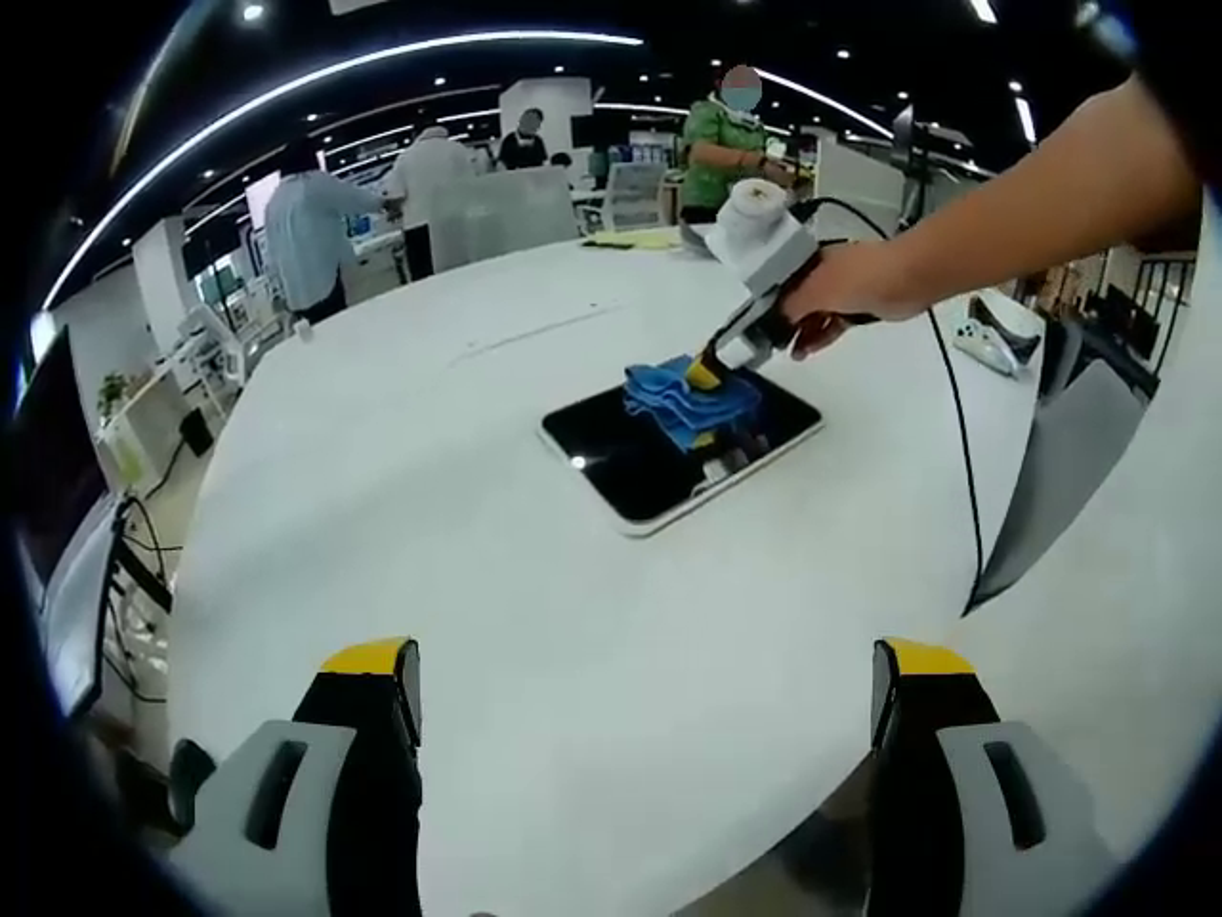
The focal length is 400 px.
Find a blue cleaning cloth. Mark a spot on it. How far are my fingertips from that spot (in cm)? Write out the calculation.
Where the fingertips would meet: pixel (627, 623), depth ≈ 12.4 cm
Blue cleaning cloth: pixel (690, 411), depth ≈ 35.3 cm
Ahead = object depth - fingertip depth = 35.3 - 12.4 = 22.9 cm
Right of the fingertips ≈ 5.1 cm
Down from the fingertips ≈ -10.0 cm
Distance = √(ahead² + right² + down²) = √(22.9² + 5.1² + (-10.0)²) = 25.5 cm
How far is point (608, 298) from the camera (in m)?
0.630
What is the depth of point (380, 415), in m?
0.413
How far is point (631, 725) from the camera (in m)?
0.186
